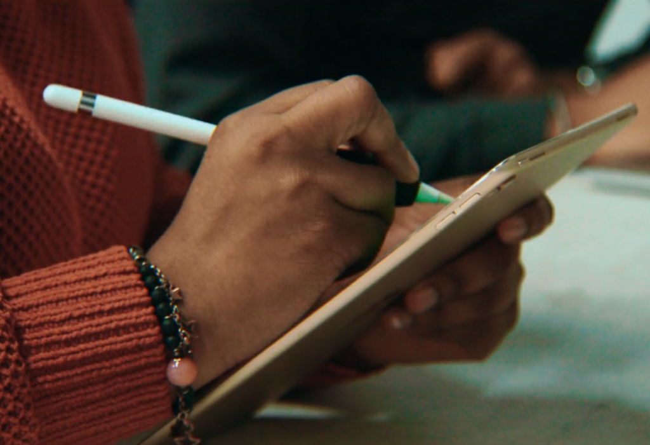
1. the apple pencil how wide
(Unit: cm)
0.8
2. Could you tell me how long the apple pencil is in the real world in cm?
16.8
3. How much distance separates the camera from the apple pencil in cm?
40.8
